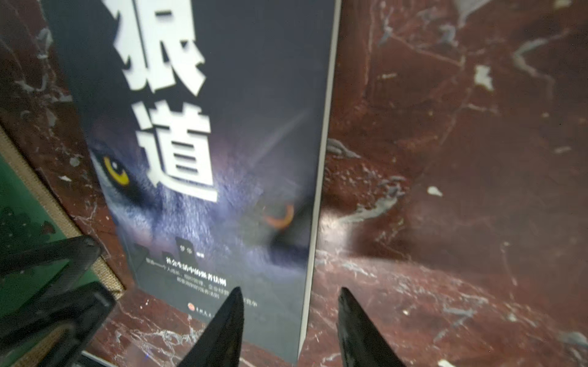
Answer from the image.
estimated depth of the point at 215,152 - 0.095 metres.
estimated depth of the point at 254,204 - 0.098 metres.
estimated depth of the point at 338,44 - 0.078 metres.
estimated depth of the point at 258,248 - 0.108 metres.
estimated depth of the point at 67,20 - 0.099 metres.
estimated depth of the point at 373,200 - 0.095 metres.
